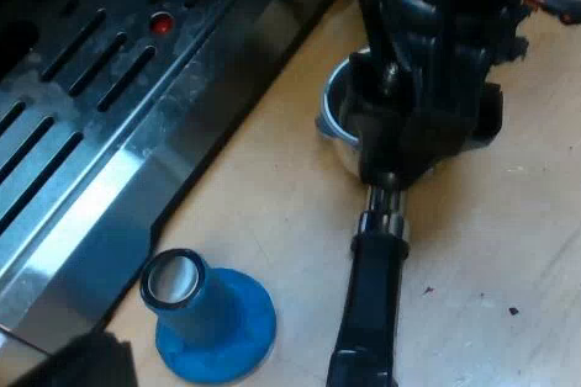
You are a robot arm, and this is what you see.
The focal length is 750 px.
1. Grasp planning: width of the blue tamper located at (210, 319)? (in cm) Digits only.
4.9
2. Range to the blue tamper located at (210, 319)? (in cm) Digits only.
28.6
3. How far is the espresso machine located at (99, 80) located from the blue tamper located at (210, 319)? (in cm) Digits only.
11.7
